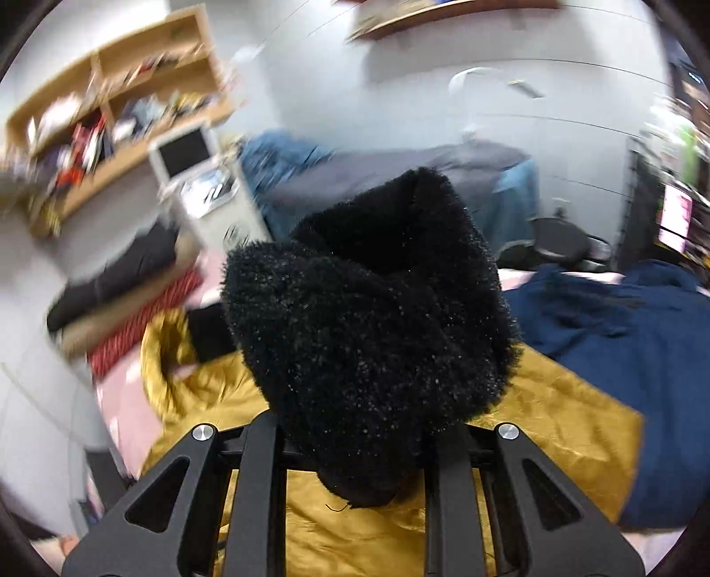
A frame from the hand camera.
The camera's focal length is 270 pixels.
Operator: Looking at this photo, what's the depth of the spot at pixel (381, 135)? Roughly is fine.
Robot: 1.7 m
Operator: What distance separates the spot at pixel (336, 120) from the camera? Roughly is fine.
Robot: 1.9 m
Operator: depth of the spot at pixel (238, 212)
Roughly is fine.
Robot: 1.3 m
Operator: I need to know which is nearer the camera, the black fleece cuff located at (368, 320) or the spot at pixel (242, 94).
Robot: the black fleece cuff located at (368, 320)
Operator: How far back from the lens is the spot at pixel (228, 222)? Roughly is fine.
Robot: 1.3 m
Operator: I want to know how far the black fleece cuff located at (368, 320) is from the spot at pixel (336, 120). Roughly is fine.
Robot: 2.3 m
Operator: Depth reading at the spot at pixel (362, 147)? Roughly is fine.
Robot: 1.9 m
